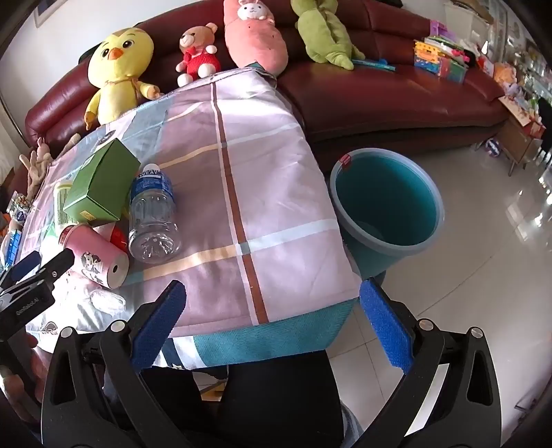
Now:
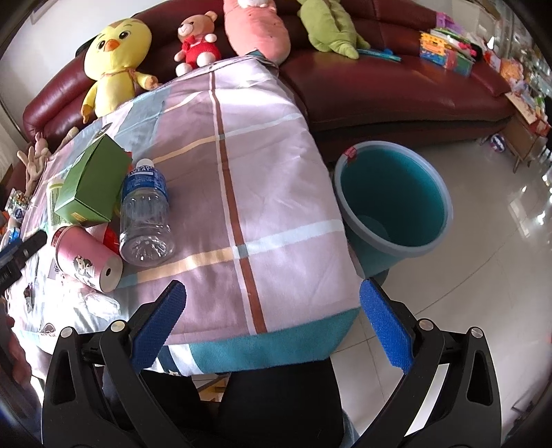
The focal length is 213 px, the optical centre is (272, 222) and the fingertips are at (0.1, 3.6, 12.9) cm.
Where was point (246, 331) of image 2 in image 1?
[249, 322]
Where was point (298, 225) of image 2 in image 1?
[296, 224]
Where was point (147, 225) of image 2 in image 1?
[156, 222]
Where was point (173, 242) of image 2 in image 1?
[180, 239]
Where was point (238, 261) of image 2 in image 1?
[240, 257]
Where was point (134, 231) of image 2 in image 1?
[143, 228]
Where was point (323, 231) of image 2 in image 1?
[320, 229]
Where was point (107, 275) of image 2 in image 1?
[114, 272]
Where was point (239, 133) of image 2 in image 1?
[240, 142]
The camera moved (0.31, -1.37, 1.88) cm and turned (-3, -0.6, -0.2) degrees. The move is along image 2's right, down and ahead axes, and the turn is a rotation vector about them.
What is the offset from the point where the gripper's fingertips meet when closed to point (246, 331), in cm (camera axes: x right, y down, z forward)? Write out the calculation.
In image 1: (249, 322)
Lens distortion: too large to triangulate
Depth by eye: about 17.6 cm
Right of the camera: about -2.4 cm
Down from the camera: about 10.0 cm
Offset = (right, down, depth) - fingertips = (-2.4, 10.0, 17.6) - (0.1, 3.6, 12.9) = (-2.5, 6.4, 4.7) cm
Between the fingers? no
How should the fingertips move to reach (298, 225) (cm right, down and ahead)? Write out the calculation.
In image 1: (296, 224)
Lens distortion: small
With the camera's turn undone = (296, 224) rotated by (3, 0.6, 0.2) degrees = (298, 213)
Disparity in y = 213 - 225 = -12 px
Pixels from centre = 213 - 222 = -9 px
Depth = (focal length * move down - pixels from centre * move ahead) / disparity = (213 * (-1.37) - (-9) * 1.88) / (-12) = (-291.81 - (-16.92)) / (-12) = -274.89 / (-12) = 22.9 cm
Right of the camera = (x - centre x) * depth / focal length = (298 - 272) * 22.9 / 213 = 2.8 cm
Down from the camera = (y - centre y) * depth / focal length = (225 - 222) * 22.9 / 213 = 0.3 cm
Offset = (right, down, depth) - fingertips = (2.8, 0.3, 22.9) - (0.1, 3.6, 12.9) = (2.7, -3.3, 10.0) cm
Between the fingers? no
